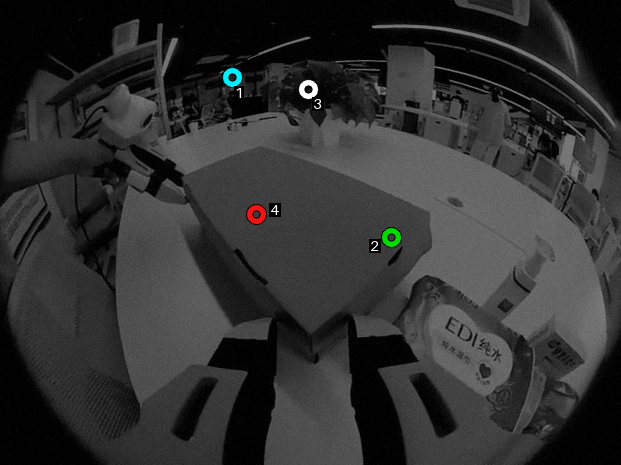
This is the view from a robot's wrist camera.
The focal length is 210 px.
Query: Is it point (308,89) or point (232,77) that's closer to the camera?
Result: point (308,89)
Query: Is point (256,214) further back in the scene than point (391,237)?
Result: Yes
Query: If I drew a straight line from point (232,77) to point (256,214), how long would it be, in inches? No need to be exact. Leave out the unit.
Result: 275
